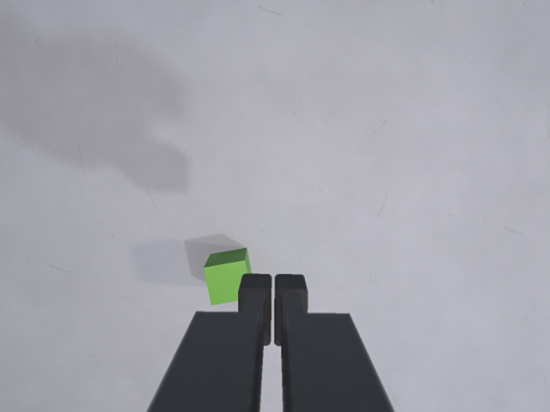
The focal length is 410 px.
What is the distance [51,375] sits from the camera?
0.276 meters

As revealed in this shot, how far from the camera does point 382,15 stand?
24.9 centimetres

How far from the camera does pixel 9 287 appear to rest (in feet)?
0.874

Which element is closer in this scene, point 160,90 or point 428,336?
point 160,90

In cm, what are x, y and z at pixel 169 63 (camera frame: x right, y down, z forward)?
(-6.4, -8.7, 25.0)

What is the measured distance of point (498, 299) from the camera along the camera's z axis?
0.909 feet

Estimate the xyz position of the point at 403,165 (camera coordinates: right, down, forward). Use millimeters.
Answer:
(82, -26, 263)

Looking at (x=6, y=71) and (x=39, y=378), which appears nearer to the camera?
(x=6, y=71)

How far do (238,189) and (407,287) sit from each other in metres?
0.130

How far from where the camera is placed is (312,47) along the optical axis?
0.823ft

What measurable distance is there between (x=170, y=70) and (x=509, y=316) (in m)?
0.274

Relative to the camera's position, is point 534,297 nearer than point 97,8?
No

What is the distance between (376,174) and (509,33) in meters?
0.118

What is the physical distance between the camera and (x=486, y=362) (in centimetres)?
28.3

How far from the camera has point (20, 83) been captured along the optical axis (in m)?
0.249

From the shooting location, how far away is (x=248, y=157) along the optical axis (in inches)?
10.20

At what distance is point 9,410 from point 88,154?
0.184 m
